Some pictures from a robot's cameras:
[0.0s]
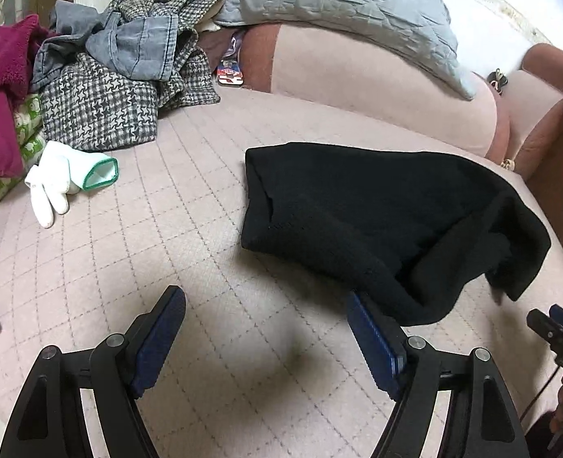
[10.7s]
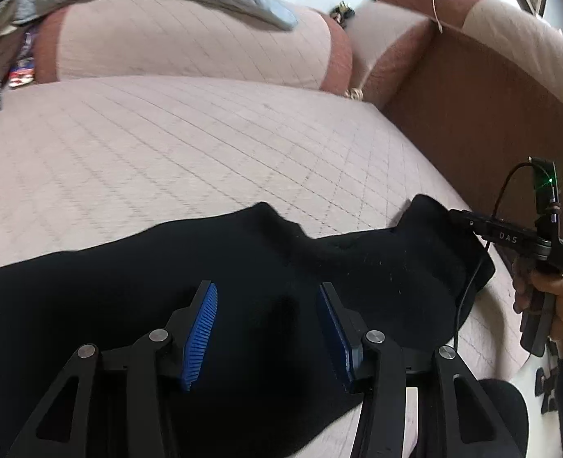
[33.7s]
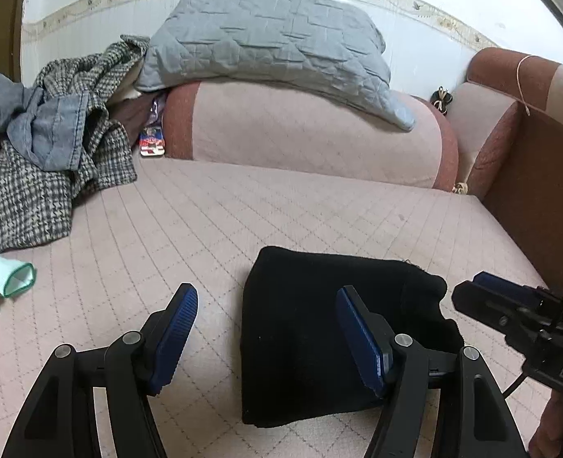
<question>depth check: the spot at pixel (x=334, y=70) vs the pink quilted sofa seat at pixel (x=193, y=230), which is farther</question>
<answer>the spot at pixel (x=334, y=70)</answer>
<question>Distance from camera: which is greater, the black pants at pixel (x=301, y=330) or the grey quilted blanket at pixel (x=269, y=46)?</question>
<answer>the grey quilted blanket</answer>
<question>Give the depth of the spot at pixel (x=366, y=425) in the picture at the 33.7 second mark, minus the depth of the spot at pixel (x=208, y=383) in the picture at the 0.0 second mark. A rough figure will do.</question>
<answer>27 mm</answer>
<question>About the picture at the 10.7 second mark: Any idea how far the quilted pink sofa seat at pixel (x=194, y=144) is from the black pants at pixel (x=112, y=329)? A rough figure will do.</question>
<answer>213 mm</answer>
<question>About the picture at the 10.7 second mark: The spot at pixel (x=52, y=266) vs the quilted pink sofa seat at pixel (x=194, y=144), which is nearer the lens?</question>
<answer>the spot at pixel (x=52, y=266)</answer>
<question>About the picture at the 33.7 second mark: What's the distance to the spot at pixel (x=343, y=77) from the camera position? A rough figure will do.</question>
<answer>459 mm</answer>
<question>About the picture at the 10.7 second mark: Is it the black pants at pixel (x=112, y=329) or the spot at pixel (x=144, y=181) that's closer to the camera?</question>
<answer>the black pants at pixel (x=112, y=329)</answer>
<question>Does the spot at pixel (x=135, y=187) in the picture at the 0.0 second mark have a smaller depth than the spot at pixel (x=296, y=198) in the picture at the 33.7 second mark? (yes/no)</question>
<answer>yes</answer>
